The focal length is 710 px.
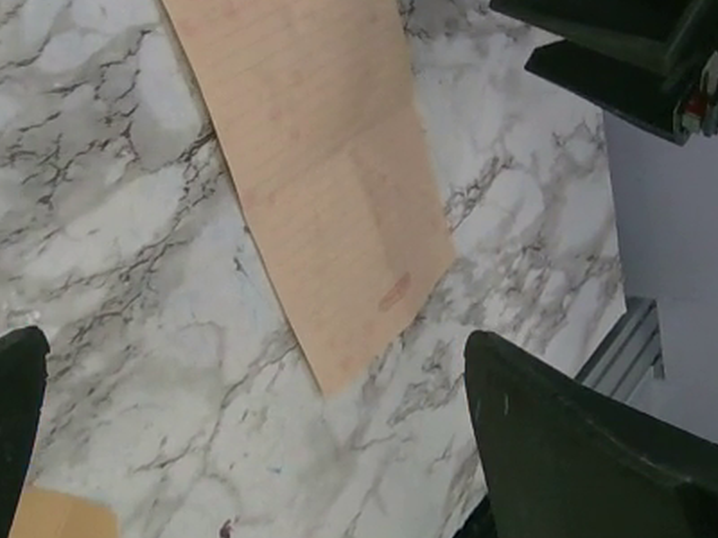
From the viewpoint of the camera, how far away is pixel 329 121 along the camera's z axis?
34.7 centimetres

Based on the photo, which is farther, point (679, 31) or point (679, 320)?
point (679, 320)

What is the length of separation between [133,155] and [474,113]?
0.25 m

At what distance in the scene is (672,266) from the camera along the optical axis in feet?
2.21

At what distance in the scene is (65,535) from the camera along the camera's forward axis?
0.25 m

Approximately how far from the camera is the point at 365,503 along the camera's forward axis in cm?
39.6

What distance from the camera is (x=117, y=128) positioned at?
0.845 ft

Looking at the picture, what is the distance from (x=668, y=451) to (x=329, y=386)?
11.19 inches

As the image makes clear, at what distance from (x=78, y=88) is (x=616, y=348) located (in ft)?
1.81

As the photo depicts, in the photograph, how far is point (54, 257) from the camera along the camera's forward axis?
9.55 inches

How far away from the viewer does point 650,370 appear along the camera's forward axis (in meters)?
0.73

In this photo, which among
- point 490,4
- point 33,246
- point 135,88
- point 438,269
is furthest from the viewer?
point 438,269

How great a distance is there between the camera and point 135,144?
0.868ft

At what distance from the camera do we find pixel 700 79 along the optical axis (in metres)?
0.29

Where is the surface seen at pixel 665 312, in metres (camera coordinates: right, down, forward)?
(0.291, 0.042, 0.704)

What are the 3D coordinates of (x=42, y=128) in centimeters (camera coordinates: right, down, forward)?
(-11.1, -4.9, 23.5)

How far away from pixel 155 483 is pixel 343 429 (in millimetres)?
119

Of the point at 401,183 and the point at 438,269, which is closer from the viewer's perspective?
the point at 401,183

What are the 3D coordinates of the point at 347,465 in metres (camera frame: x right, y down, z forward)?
(-0.007, 0.106, 0.382)

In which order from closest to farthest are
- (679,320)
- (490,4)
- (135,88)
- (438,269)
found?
1. (135,88)
2. (490,4)
3. (438,269)
4. (679,320)

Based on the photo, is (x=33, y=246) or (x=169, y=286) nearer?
(x=33, y=246)

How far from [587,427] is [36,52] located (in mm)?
217

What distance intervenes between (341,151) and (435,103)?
0.09m
